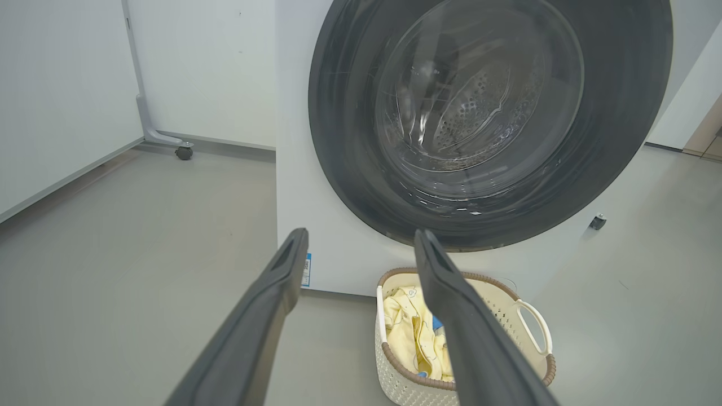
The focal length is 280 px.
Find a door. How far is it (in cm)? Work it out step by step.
Pixel: (338, 141)
Edges: (310, 126), (651, 126)
Span in the image = 651 - 310 = 341 px
Real span ≈ 47.4 cm
Depth = focal length × real span / span in the image = 280 × 47.4 / 341 = 38.9 cm
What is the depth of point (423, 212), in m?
0.468
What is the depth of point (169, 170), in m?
1.035
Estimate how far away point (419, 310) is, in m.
0.522
